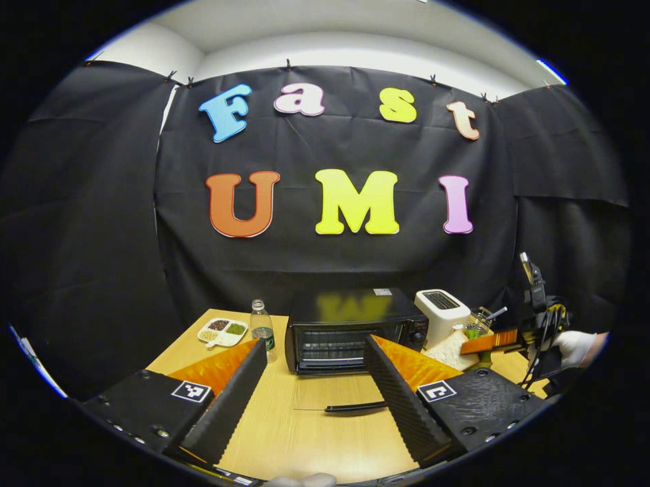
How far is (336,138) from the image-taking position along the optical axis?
0.800 metres

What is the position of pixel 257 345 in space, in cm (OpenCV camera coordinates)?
(-4.5, 7.8, 12.5)

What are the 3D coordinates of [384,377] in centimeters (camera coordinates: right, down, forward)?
(3.4, 8.4, 9.5)

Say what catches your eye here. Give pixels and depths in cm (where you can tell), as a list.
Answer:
- table (307, 433)
- oven (355, 330): 43.6 cm

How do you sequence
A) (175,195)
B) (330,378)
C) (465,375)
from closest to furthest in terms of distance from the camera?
1. (465,375)
2. (330,378)
3. (175,195)

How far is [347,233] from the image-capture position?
0.841m

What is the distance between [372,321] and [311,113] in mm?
901

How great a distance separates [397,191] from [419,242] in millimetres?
259

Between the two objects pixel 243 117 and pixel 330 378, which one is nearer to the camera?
pixel 330 378

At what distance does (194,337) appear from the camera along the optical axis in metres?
0.541

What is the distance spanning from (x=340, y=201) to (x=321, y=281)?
0.364 metres

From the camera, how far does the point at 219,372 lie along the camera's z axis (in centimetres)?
8.4

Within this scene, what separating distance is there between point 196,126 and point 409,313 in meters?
1.140

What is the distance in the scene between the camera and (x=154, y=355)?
0.599 metres

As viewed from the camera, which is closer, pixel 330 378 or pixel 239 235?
pixel 330 378

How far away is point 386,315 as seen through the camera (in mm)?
438

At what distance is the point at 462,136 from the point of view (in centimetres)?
80.0

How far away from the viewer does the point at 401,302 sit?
50.5 centimetres
